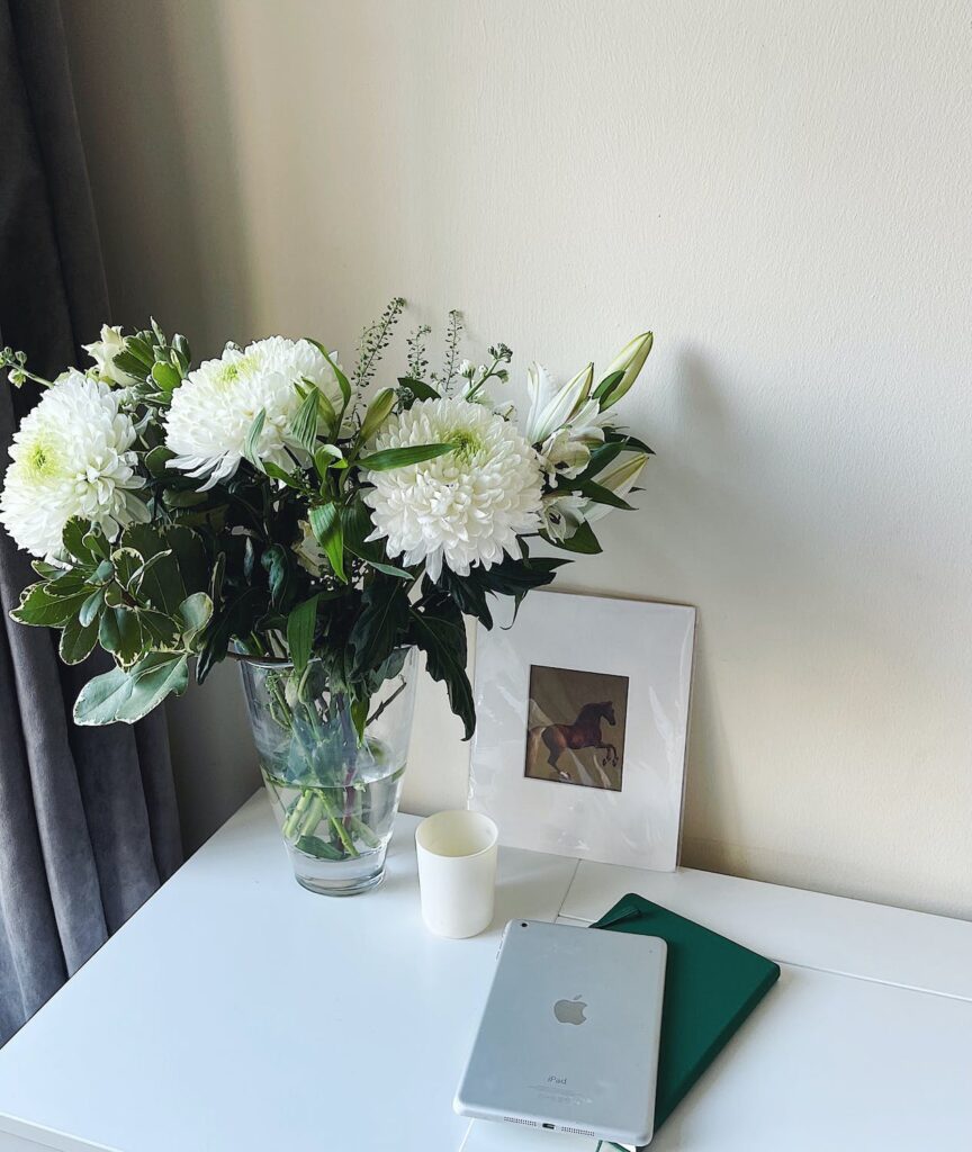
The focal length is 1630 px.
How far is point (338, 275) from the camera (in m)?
1.41
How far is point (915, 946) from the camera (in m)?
1.37
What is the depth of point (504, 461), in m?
1.16
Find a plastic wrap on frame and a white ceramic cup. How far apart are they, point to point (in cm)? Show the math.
Plastic wrap on frame: at (644, 730), depth ≈ 143.8 cm
White ceramic cup: at (457, 872), depth ≈ 134.2 cm
Gap in the image plane ≈ 19.6 cm
Depth gap = 143.8 - 134.2 = 9.6 cm
Total distance = √(gap in the image plane² + depth gap²) = √(19.6² + 9.6²) = 21.8 cm
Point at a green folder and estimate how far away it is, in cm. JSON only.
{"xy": [693, 992], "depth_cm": 130.1}
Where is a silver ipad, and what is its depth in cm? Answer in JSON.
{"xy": [569, 1034], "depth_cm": 124.5}
